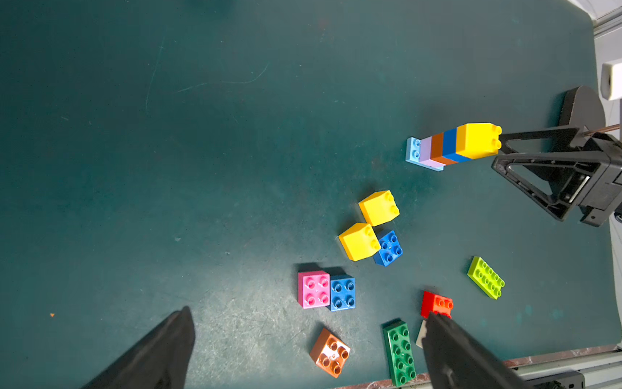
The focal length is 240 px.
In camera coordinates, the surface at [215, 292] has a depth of 24.5cm.
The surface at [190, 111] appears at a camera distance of 24.8cm.
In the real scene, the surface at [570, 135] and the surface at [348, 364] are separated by 34.6cm, point to point.
